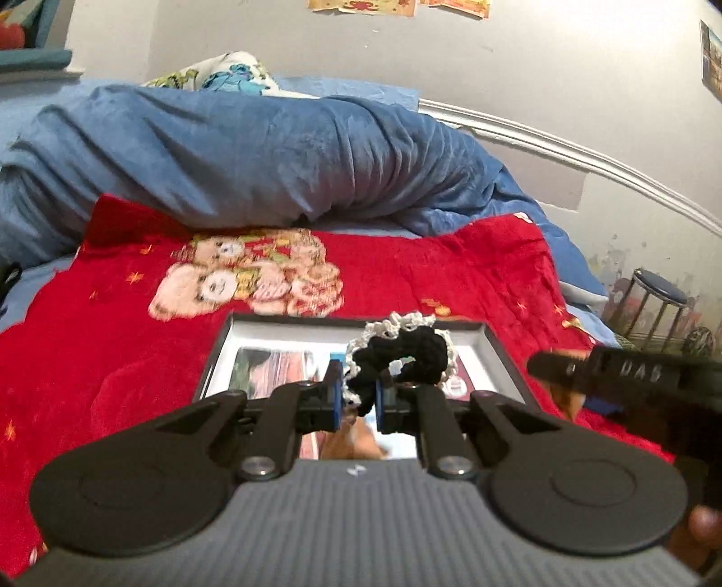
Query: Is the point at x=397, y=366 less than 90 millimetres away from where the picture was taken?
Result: No.
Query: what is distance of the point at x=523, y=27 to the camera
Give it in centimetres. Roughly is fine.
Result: 85 centimetres.
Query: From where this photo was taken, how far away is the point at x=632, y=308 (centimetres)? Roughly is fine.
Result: 122 centimetres.
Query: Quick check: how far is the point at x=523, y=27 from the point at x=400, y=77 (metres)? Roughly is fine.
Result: 0.54 metres.
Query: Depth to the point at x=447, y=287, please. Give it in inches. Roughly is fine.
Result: 22 inches.
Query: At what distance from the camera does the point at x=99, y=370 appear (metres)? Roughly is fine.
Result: 0.29 metres.
